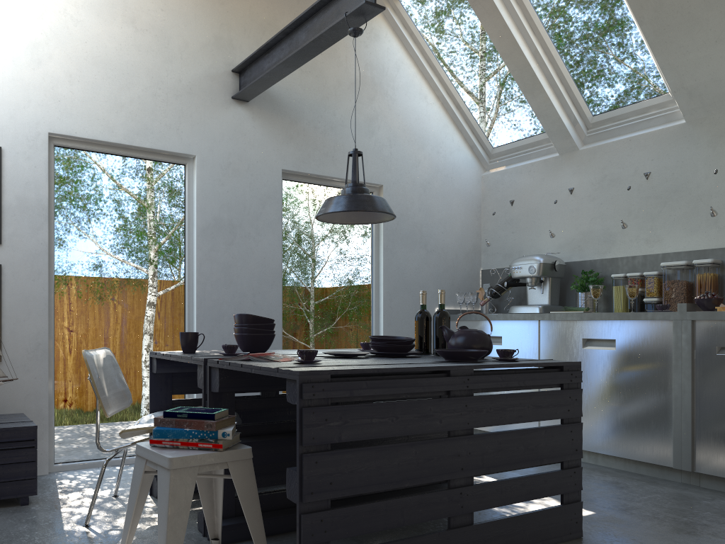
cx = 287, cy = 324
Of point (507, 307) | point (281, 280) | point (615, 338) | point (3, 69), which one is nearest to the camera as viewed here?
point (3, 69)

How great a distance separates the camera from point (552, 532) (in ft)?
8.84

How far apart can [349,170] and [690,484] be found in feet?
10.5

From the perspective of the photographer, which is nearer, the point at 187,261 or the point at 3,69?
the point at 3,69

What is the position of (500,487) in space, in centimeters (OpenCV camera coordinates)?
(87, 66, 253)

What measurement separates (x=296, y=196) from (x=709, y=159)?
2827 mm

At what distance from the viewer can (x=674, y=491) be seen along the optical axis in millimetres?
3595

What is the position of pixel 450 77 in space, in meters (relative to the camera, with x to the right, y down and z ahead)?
(1.45, -2.15, 5.38)

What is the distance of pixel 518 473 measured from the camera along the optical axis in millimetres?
4006

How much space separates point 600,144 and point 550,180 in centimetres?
48

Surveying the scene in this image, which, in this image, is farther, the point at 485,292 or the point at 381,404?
the point at 485,292

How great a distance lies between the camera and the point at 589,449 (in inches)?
168

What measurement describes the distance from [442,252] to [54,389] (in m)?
3.46

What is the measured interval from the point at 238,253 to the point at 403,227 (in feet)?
5.25

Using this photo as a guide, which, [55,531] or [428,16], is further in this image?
[428,16]

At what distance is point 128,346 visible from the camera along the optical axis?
420 centimetres

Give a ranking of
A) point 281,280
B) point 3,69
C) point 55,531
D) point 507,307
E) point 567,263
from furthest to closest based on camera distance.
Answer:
point 507,307, point 567,263, point 281,280, point 3,69, point 55,531

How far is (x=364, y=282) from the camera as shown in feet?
17.0

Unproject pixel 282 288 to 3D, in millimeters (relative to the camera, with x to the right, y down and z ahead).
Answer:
(-21, -280, 4785)

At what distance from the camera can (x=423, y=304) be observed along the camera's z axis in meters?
3.34

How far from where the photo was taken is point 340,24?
11.0ft

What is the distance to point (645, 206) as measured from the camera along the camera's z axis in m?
4.47

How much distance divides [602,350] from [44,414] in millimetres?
3672
